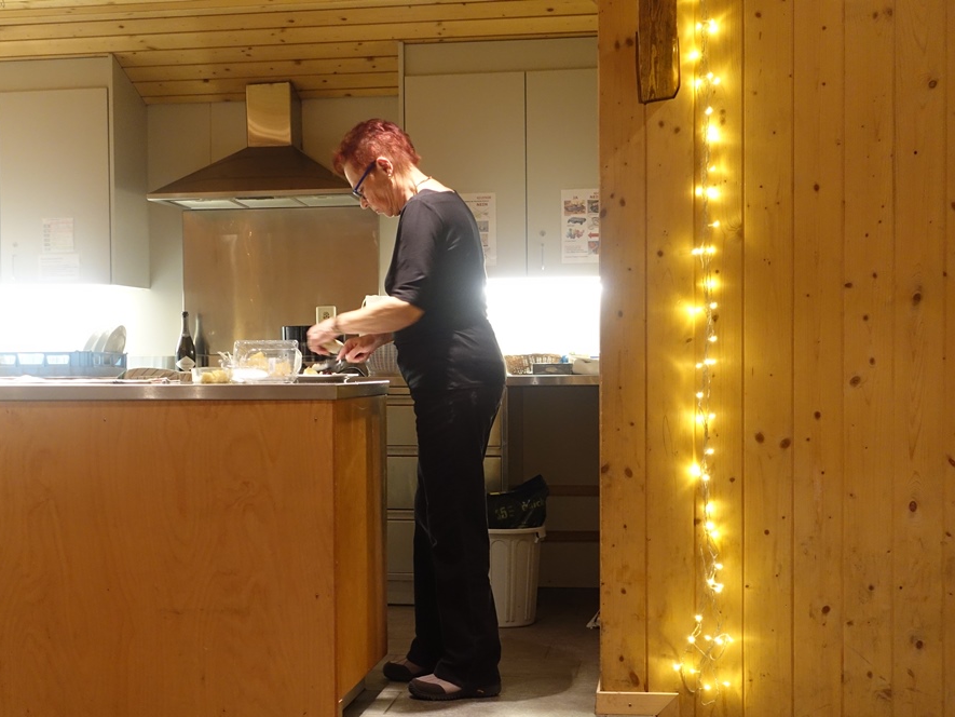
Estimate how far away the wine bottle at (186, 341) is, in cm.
655.0
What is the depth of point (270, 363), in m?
4.07
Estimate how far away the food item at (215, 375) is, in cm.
408.8
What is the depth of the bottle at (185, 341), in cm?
655.0
